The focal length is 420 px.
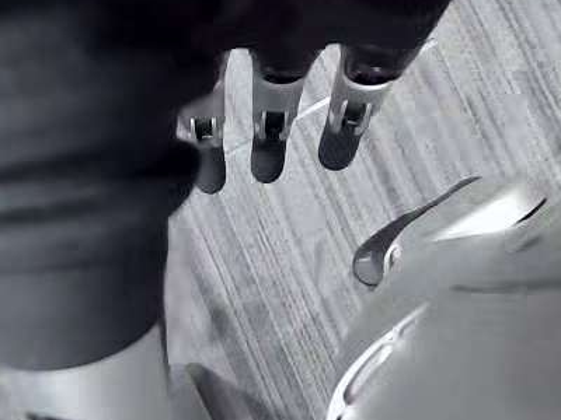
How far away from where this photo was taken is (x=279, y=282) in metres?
0.618

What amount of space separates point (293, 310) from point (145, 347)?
0.569 meters

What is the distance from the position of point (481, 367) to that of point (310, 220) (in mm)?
508

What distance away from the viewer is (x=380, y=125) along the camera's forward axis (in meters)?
0.600

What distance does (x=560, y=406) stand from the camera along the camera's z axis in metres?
0.088

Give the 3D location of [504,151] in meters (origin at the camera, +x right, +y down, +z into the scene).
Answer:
(0.280, -0.072, 0.564)

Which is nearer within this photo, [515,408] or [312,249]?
[515,408]

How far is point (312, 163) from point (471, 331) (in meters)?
0.509

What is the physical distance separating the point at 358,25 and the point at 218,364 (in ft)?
2.067

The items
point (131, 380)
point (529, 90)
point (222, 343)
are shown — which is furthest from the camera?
point (222, 343)

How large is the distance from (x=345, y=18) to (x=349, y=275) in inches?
21.43

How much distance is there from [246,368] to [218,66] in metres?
0.620

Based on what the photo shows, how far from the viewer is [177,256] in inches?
25.79

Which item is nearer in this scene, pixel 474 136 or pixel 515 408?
pixel 515 408

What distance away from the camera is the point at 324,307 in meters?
0.602

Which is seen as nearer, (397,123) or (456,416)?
(456,416)

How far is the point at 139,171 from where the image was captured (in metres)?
0.049

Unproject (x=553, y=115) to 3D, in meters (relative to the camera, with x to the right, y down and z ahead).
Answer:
(0.331, -0.114, 0.554)

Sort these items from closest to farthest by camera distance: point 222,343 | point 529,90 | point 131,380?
point 131,380
point 529,90
point 222,343

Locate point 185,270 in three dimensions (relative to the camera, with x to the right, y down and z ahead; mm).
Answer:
(-149, 96, 651)

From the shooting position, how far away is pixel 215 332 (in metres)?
0.637

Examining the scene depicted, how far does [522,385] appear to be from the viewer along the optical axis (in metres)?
0.096

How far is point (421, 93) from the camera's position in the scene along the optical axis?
1.935ft
